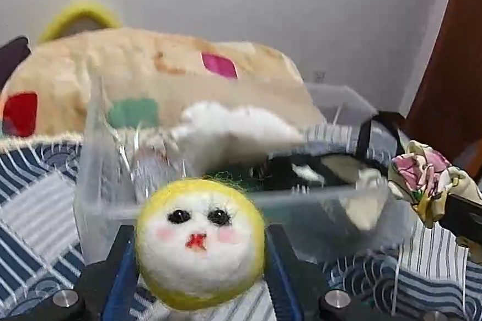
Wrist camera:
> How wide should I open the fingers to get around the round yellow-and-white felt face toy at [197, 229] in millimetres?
41
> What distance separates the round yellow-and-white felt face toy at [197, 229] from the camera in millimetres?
101
